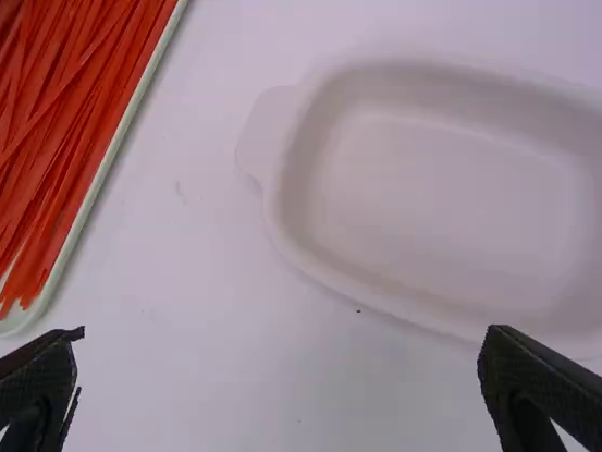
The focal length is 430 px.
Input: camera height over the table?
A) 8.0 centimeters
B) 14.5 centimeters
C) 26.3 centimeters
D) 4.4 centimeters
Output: C) 26.3 centimeters
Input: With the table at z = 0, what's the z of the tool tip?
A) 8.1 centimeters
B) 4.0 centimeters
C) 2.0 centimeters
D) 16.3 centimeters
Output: D) 16.3 centimeters
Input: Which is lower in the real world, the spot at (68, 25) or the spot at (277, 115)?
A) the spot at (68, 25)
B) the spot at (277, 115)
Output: A) the spot at (68, 25)
